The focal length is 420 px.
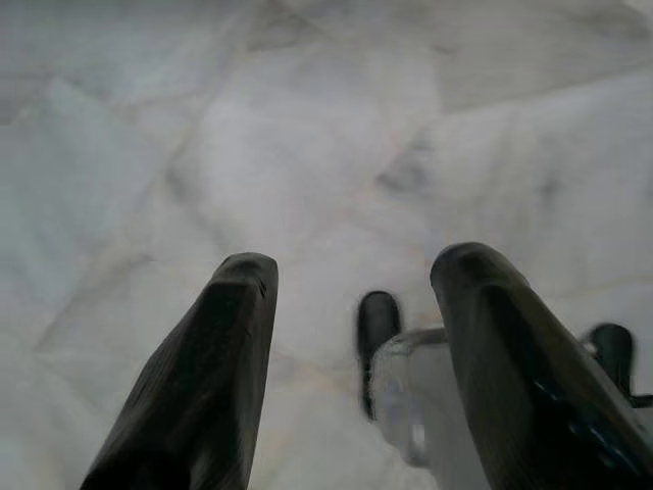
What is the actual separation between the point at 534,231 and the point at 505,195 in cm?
6.9

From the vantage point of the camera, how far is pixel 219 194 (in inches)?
25.46

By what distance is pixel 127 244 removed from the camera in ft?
2.165

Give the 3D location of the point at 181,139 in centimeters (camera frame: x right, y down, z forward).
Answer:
(-24.4, -17.5, 67.8)

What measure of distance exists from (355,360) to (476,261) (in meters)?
0.569

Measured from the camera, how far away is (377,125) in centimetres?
63.8

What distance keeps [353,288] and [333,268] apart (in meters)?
0.043

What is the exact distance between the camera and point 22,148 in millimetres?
791

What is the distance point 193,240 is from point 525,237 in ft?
1.676

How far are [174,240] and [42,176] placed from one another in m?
0.325

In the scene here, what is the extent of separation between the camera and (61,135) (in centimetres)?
77.7

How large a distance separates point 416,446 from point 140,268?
552 millimetres

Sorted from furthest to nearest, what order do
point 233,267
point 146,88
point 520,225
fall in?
point 146,88, point 520,225, point 233,267

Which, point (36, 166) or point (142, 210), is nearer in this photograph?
point (142, 210)

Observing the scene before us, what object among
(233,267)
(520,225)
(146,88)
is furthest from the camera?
(146,88)

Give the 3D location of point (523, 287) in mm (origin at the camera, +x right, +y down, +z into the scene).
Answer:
(36, 8, 76)

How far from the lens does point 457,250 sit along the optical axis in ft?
0.323

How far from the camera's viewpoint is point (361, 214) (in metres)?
0.635

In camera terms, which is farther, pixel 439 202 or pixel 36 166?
pixel 36 166

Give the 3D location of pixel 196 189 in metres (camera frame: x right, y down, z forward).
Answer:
(-0.210, -0.089, 0.652)

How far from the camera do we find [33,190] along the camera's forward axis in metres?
0.744

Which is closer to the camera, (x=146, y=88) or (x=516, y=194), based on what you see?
(x=516, y=194)

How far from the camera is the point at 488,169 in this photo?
627 mm
